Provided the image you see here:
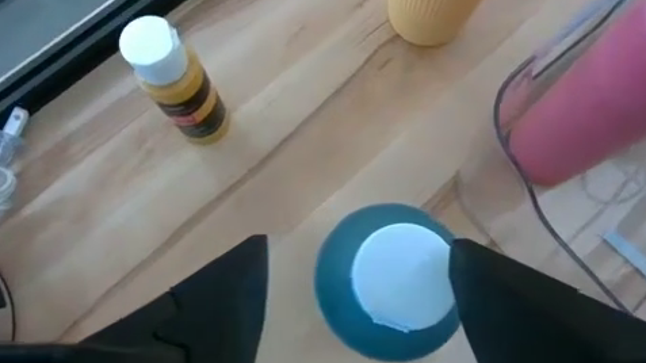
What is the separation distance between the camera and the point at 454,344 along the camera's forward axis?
25.8 centimetres

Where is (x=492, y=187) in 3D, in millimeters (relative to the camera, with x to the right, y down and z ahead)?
(109, 4, 283)

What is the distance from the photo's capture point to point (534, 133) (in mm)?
249

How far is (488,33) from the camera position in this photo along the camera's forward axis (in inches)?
12.32

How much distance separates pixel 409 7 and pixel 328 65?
0.067 metres

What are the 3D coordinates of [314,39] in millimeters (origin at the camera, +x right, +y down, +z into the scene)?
(-6, -102, 315)

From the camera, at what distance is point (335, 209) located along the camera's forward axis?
282 millimetres

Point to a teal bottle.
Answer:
[388, 282]

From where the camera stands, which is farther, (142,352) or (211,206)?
(211,206)

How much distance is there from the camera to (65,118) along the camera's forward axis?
0.303 meters

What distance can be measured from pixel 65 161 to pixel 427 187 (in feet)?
0.797

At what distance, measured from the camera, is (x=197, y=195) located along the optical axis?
28.6 cm

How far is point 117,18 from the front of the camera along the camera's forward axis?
30.3 cm

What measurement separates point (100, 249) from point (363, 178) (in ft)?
0.573

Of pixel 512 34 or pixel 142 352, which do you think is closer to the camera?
pixel 142 352

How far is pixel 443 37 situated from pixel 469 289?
0.242 m

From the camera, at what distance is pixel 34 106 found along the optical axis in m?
0.300

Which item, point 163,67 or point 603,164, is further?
point 603,164
